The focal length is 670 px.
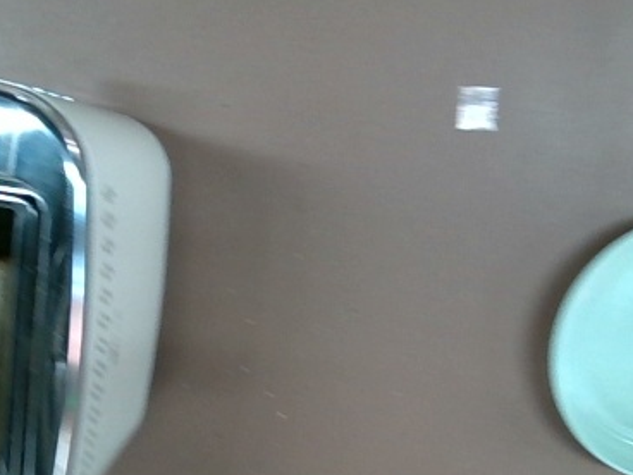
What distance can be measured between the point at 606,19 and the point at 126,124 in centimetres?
33.0

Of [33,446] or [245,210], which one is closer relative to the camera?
[33,446]

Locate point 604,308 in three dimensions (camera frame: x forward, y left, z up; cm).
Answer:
(48.1, -20.7, -5.2)

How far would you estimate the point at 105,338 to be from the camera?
34.3 cm

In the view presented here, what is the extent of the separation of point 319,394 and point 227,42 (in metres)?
0.263

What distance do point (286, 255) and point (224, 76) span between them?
13.3 centimetres

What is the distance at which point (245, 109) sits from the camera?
0.478m

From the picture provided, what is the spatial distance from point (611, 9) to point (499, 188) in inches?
5.49

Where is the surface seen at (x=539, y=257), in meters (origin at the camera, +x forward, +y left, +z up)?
(0.487, -0.161, -0.015)

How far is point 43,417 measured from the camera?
316 mm

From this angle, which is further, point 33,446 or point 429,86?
point 429,86

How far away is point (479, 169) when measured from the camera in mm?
481

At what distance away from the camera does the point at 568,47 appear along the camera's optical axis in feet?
1.551

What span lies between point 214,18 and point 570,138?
0.262 m

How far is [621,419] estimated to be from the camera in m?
0.489

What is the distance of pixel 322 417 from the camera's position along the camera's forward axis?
1.638ft

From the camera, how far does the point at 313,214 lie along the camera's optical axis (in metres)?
0.484

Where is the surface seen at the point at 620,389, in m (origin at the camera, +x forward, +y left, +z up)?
(0.487, -0.224, -0.112)

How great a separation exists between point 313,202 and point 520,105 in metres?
0.158

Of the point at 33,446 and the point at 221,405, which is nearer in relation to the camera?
the point at 33,446

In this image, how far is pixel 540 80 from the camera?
0.475 meters
